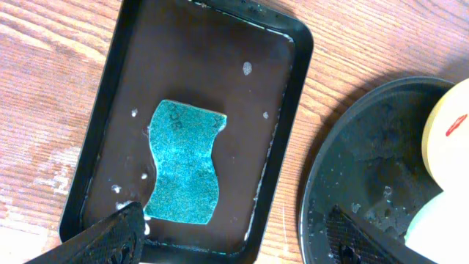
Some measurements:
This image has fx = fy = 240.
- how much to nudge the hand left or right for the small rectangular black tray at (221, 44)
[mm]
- left 16 millimetres
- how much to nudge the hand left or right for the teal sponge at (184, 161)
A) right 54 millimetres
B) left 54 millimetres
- B
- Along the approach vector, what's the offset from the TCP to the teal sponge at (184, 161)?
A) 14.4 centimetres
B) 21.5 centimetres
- A
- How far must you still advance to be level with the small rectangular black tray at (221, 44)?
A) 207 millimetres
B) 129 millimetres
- A
